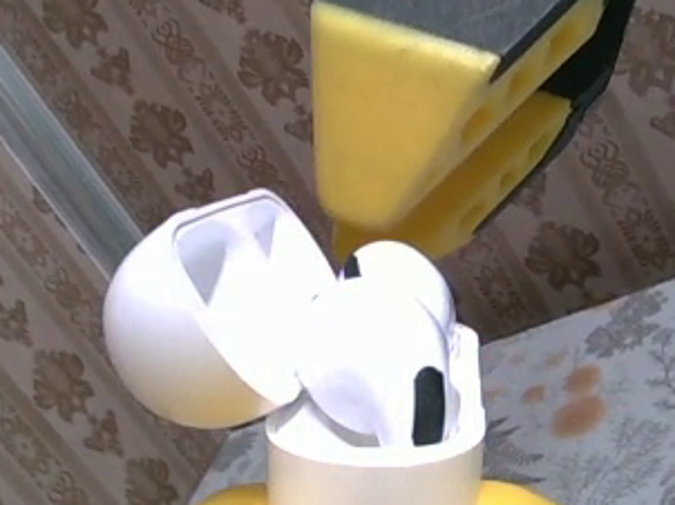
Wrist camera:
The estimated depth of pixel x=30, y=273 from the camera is 32 inches.
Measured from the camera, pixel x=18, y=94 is 33 inches away.
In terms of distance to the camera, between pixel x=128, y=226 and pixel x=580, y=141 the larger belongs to pixel x=128, y=226.
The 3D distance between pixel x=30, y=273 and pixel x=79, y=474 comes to 8 inches.
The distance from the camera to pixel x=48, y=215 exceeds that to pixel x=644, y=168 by 6 inches.
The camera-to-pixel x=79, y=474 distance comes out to 31 inches.
